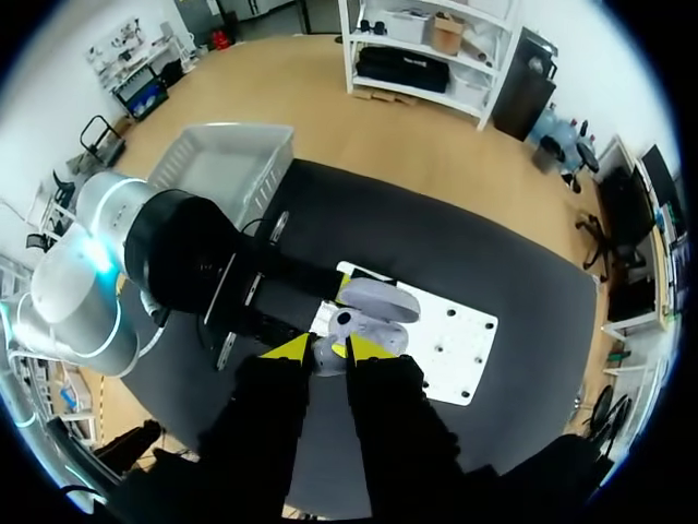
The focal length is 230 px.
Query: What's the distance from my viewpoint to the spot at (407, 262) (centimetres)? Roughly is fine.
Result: 37
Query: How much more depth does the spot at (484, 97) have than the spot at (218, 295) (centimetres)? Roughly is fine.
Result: 104
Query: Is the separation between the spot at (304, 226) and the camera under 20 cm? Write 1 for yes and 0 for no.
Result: 0
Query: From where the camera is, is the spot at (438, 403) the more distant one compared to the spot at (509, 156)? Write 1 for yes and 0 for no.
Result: 0
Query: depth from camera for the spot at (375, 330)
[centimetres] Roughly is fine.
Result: 13
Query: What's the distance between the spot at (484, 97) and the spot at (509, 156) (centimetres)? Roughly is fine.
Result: 51
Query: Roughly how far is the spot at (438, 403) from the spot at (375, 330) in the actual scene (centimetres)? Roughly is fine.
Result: 29
